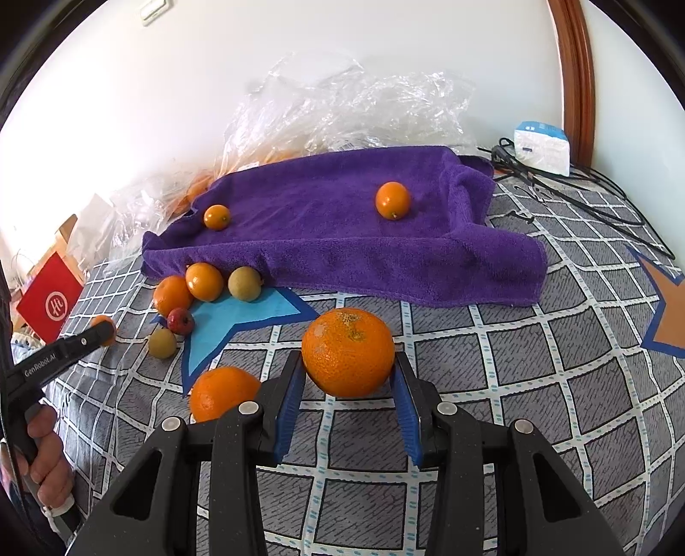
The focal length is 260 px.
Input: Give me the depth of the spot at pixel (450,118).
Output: About 31.6cm
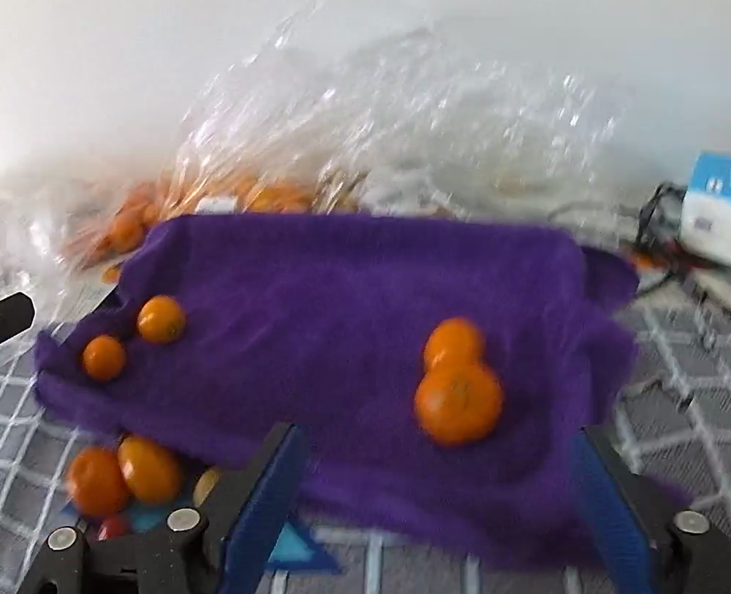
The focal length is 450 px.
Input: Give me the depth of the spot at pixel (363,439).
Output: About 22.3cm
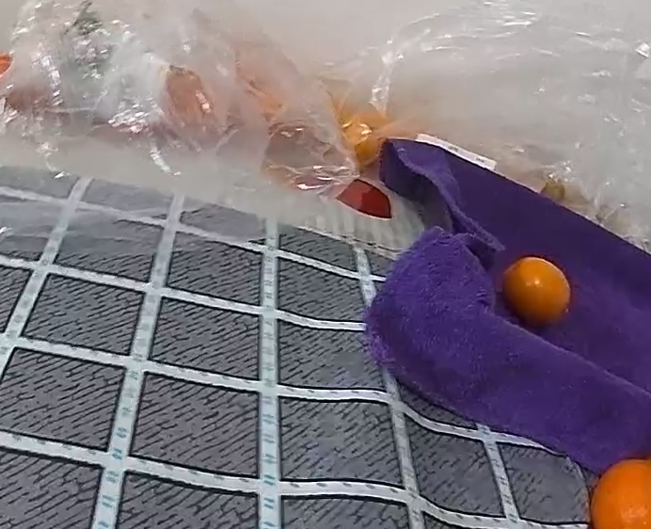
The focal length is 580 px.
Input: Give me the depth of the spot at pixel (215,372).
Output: About 18.0cm
